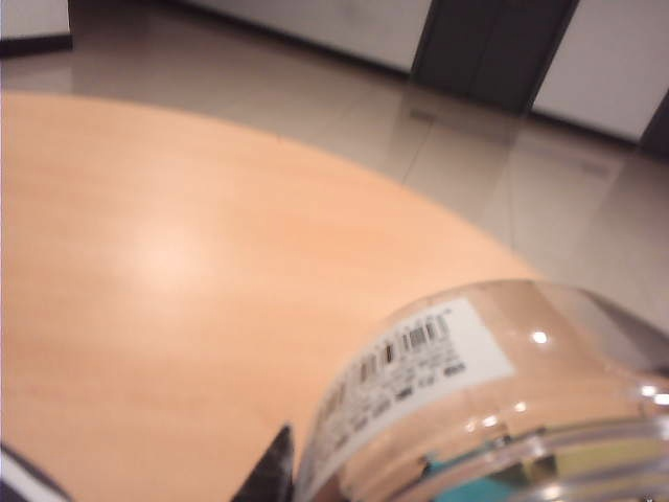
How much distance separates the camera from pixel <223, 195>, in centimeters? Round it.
Looks like 44 centimeters.
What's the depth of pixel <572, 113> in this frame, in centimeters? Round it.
Somewhere near 394 centimeters.
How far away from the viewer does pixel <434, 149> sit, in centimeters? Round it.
Its depth is about 296 centimeters.
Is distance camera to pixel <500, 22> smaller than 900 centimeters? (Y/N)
Y
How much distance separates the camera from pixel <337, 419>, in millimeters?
Its depth is about 90 millimeters.
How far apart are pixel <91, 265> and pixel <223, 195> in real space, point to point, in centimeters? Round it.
Roughly 15 centimeters.
